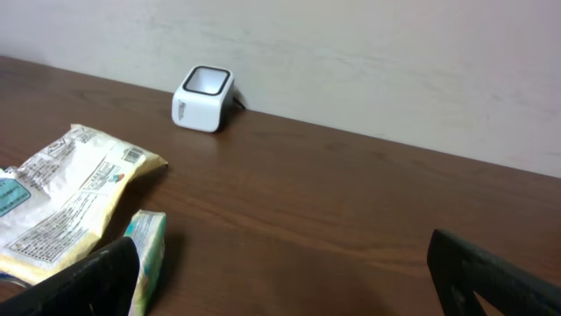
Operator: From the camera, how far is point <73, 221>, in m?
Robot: Measured from the camera, point <73, 221> is 0.269 m away.
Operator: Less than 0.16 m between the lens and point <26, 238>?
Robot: No
